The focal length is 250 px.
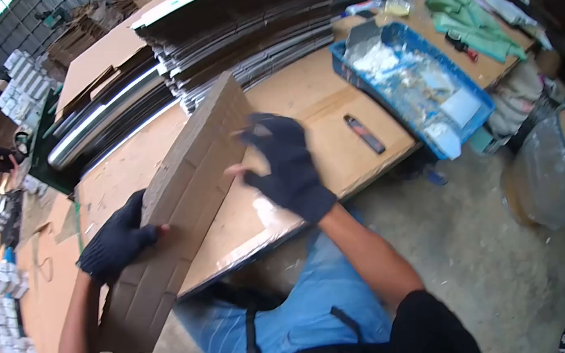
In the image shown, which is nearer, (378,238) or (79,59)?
(378,238)

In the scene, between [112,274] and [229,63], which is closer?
[112,274]

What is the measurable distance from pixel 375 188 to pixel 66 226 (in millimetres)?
2487

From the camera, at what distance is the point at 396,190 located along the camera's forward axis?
1.268m

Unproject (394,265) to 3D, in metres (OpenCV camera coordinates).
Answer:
(0.176, 0.132, 0.344)

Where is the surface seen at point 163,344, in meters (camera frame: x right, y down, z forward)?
(-0.626, 0.891, 1.011)

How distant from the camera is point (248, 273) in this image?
46.36 inches

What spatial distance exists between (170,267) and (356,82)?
1.767 feet

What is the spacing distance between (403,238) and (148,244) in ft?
3.843

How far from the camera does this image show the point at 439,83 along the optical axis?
482mm

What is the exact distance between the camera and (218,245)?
0.446 m

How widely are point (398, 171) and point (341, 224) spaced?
1069 mm

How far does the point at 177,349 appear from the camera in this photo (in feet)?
3.610

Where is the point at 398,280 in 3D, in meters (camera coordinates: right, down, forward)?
(0.183, 0.156, 0.337)

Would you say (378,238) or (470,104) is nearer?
(378,238)

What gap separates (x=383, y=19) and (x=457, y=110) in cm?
46.3

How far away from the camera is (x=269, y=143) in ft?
1.184

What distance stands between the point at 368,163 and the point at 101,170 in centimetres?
71.5

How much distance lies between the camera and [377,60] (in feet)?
1.877

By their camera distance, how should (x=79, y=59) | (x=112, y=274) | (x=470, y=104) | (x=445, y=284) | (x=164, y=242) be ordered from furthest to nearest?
(x=445, y=284), (x=79, y=59), (x=470, y=104), (x=164, y=242), (x=112, y=274)

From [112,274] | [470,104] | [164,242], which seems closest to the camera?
[112,274]

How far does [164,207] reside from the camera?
0.353m

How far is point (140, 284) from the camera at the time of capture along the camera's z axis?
32.6cm
